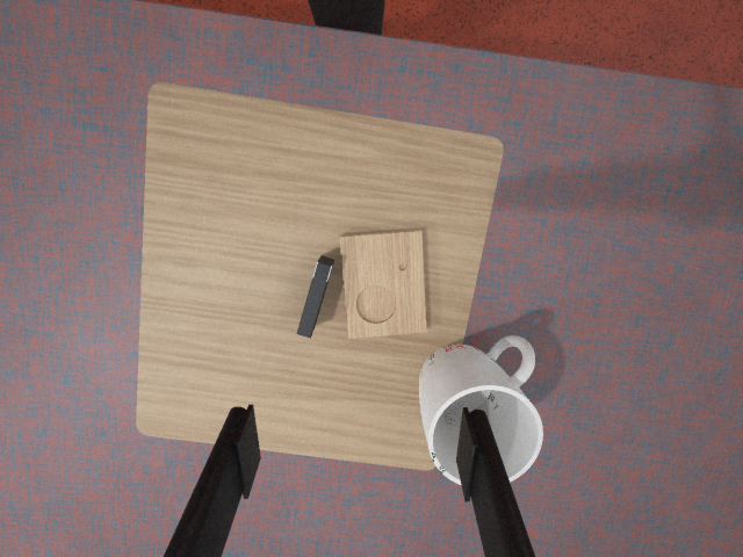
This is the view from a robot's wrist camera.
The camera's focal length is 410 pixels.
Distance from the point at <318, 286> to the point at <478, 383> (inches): 6.1 inches
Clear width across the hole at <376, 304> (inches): 1.5 inches
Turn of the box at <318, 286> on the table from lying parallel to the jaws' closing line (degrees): 73 deg
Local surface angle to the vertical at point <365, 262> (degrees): 90 deg
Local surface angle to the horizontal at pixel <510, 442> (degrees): 89 deg
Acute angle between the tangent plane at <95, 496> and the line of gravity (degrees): 90 deg
